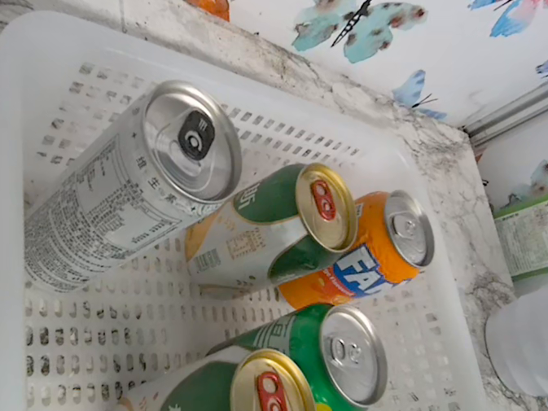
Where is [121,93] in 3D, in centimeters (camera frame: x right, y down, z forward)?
(-8.8, -6.0, 30.6)

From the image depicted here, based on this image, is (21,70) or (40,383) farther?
(40,383)

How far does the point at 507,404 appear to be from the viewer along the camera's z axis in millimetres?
662

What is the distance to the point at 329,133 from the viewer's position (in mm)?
413

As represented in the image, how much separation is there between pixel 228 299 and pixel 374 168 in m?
0.155

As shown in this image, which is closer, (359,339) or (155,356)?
(359,339)

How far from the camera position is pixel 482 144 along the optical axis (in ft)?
2.922

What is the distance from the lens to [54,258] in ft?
0.894

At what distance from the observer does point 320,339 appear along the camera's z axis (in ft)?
0.970

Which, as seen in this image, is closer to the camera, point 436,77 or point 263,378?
point 263,378

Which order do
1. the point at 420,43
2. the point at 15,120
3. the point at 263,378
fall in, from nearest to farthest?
the point at 15,120, the point at 263,378, the point at 420,43

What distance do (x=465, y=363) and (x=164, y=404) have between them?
0.785 ft

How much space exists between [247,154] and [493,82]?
500 mm

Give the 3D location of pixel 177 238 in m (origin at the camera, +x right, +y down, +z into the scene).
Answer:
(-0.072, 0.023, 0.394)

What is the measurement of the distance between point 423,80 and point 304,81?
7.75 inches

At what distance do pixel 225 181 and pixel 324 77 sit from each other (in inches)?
16.38

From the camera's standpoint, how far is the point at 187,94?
242 millimetres

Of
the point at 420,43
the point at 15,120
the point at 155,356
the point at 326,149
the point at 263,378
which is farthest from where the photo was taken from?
the point at 420,43

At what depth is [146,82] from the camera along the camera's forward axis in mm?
308

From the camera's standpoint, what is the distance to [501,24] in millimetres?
670

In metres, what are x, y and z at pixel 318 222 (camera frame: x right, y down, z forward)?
(0.024, 0.010, 0.332)

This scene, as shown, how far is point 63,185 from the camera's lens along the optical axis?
25.9 cm

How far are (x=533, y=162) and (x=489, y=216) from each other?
0.110 meters
